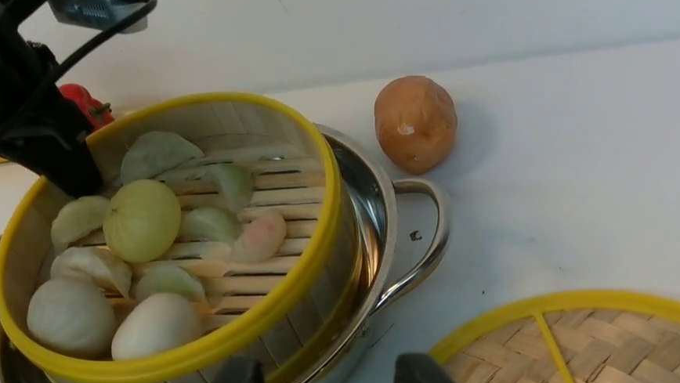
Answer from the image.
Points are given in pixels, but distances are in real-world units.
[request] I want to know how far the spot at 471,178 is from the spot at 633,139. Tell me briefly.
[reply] Around 11.6 cm, point to point.
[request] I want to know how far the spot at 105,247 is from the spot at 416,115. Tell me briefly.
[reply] Around 24.1 cm, point to point.
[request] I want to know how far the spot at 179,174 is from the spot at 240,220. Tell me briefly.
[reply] Around 5.9 cm, point to point.
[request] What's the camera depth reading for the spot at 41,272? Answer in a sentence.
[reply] That's 42.7 cm.
